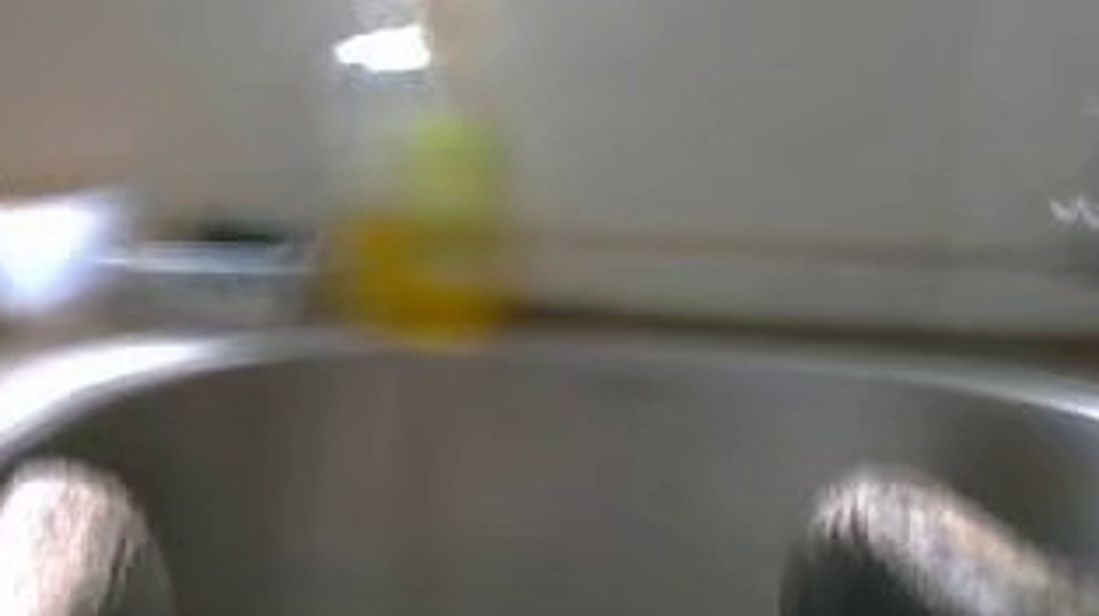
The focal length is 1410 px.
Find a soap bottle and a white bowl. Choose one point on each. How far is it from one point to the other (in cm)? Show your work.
Soap bottle: at (425, 201), depth: about 60.5 cm
White bowl: at (19, 260), depth: about 61.6 cm
Difference in the image plane: about 17.8 cm
Depth difference = 61.6 - 60.5 = 1.1 cm
Distance = sqrt(difference in the image plane^2 + depth difference^2) = sqrt(17.8^2 + 1.1^2) = 17.8 cm
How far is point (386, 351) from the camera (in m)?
0.619
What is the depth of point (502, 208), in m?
0.669
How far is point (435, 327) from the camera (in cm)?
62.7
